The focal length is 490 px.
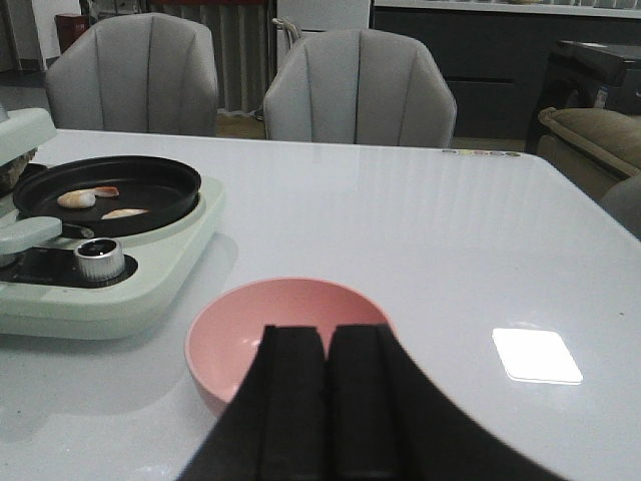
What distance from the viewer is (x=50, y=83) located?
1368 mm

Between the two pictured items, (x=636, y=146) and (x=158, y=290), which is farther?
(x=636, y=146)

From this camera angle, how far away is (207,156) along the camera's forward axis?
822 mm

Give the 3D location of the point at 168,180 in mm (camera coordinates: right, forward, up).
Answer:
(-165, 548, 53)

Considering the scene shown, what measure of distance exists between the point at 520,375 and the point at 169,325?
0.284 metres

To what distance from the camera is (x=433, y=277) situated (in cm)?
50.5

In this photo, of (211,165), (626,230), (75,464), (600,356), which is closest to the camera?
(75,464)

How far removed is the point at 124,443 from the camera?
31.1cm

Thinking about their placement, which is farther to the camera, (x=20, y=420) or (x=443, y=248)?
(x=443, y=248)

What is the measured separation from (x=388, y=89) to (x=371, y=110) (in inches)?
2.73

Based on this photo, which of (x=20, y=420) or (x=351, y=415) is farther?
(x=20, y=420)

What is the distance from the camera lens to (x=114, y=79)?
1443 mm

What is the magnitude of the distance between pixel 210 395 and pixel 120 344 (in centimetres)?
15.1

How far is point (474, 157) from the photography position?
88.3 cm

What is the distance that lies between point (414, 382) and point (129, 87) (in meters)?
1.549

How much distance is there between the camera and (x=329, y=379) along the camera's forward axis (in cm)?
9.3

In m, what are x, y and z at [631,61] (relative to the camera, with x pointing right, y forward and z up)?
(1.020, 1.614, 0.543)

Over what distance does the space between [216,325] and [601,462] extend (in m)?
0.265

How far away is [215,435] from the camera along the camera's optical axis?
7.4 cm

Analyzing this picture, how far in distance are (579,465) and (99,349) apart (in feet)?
1.131

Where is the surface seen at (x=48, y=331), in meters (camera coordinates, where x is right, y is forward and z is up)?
(-0.194, 0.358, -0.074)

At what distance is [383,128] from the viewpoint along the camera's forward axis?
1.325 meters

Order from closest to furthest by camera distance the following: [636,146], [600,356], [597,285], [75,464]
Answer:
1. [75,464]
2. [600,356]
3. [597,285]
4. [636,146]
